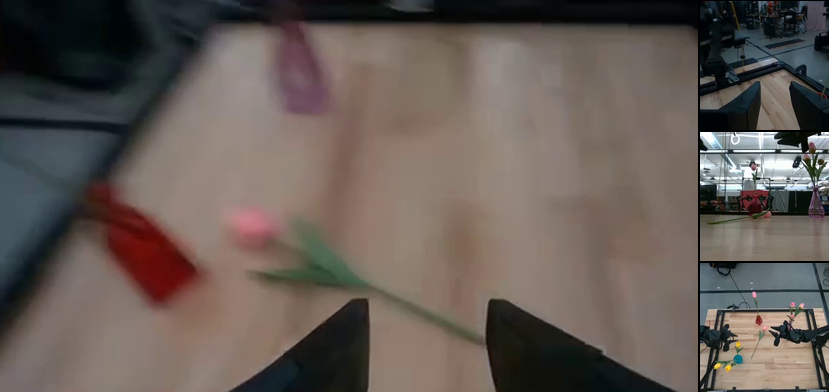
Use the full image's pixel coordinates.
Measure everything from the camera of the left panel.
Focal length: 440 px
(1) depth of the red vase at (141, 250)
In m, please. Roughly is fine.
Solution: 0.36 m.
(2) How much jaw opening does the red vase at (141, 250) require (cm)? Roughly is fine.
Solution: 4 cm.
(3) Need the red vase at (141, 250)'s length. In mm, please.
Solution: 112 mm.
